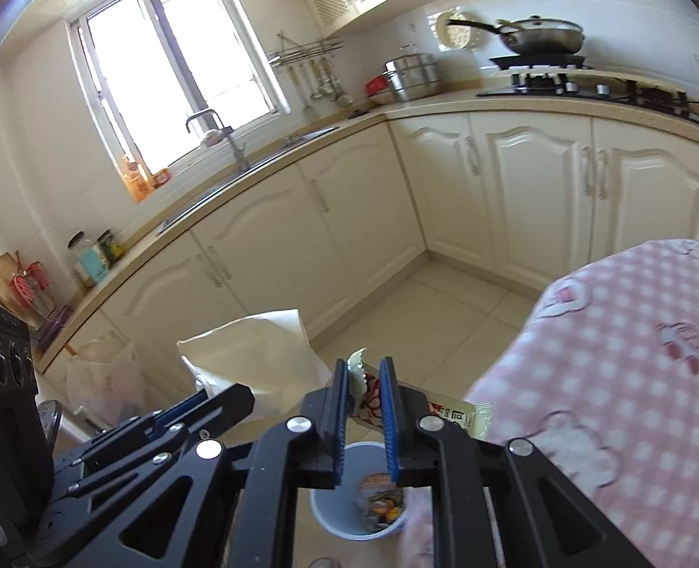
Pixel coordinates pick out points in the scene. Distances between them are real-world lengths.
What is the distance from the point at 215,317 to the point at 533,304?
1211 millimetres

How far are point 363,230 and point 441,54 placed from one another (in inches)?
41.52

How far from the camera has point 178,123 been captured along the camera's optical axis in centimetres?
119.2

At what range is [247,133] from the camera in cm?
130.1

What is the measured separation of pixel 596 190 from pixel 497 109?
360 mm

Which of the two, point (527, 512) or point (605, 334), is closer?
point (527, 512)

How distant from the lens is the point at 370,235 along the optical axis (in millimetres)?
1218

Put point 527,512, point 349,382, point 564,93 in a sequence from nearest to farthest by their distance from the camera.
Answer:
point 527,512, point 349,382, point 564,93

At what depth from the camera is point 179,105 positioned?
45.44 inches

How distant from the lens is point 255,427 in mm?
1052

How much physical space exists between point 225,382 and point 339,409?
9.6 cm

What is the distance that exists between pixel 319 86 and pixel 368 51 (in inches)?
17.25

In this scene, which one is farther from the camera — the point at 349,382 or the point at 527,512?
the point at 349,382

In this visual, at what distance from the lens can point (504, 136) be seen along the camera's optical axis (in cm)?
70.2

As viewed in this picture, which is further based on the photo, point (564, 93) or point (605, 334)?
point (564, 93)

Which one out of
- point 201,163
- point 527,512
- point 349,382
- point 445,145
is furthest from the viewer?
point 201,163

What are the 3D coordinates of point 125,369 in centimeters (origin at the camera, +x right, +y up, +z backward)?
(-74.6, -27.2, -72.7)

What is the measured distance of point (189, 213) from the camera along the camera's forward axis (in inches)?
32.12

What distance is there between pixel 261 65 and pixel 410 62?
0.815 meters

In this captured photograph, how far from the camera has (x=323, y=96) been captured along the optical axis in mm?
1415

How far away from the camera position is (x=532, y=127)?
601 mm

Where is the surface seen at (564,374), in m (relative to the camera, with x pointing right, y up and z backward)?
(0.146, -0.061, -0.154)

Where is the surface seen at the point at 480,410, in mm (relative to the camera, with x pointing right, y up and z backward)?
(63, -61, -122)
